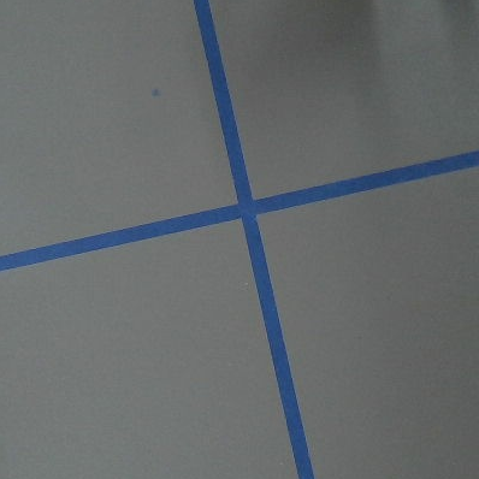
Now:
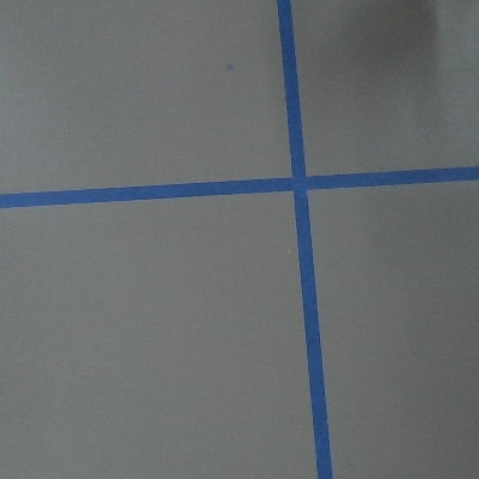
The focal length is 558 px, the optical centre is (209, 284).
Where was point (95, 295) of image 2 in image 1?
[55, 358]
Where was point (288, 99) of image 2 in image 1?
[222, 119]
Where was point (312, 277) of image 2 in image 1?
[273, 306]
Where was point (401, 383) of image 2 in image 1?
[380, 402]
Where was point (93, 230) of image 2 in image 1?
[41, 291]
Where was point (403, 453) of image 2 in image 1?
[391, 472]
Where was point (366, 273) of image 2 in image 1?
[329, 294]
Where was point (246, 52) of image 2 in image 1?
[169, 74]
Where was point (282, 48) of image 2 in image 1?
[207, 64]
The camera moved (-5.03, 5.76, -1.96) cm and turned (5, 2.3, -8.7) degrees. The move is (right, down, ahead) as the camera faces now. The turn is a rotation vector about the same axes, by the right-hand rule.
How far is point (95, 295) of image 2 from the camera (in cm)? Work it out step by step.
Match in image 1: (55, 358)
Lens distortion: small
Without the rotation = (55, 358) rotated by (-5, -2.3, 8.7) degrees = (15, 383)
Shift in y = 383 - 295 = 88 px
Pixels from centre = 383 - 284 = 99 px
Depth = (focal length * move down - pixels from centre * move ahead) / shift = (558 * 5.76 - 99 * (-1.96)) / 88 = (3214.08 - (-194.04)) / 88 = 3408.12 / 88 = 38.7 cm
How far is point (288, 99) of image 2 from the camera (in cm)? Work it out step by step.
Match in image 1: (222, 119)
Lens distortion: small
Without the rotation = (222, 119) rotated by (-5, -2.3, 8.7) degrees = (220, 173)
Shift in y = 173 - 99 = 74 px
Pixels from centre = 173 - 284 = -111 px
Depth = (focal length * move down - pixels from centre * move ahead) / shift = (558 * 5.76 - (-111) * (-1.96)) / 74 = (3214.08 - 217.56) / 74 = 2996.52 / 74 = 40.5 cm
